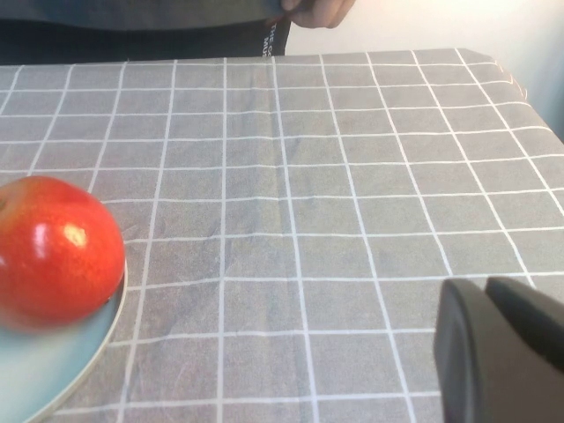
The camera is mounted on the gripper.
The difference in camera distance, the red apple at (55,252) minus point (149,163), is -16.1cm.
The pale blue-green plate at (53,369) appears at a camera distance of 28.4cm.
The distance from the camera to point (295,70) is 53.6cm.
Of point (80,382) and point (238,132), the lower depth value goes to point (80,382).
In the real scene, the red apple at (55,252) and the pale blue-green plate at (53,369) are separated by 6.8cm, point to point.
